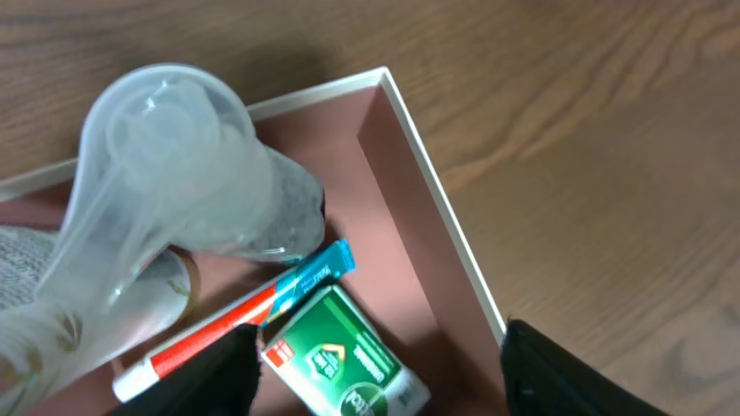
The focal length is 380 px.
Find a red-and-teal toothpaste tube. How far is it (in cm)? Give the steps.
Position in the image: (256, 310)
Endpoints: (115, 392), (350, 254)
Size in pixels = √((350 − 115)² + (392 − 254)²) = 273 px
Actual size ≈ 14.3 cm
Distance from the camera = focal length × actual size / size in pixels = 380 × 14.3 / 273 = 19.9 cm
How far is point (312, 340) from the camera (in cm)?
20.7
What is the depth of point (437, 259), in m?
0.202
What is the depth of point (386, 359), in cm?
21.3
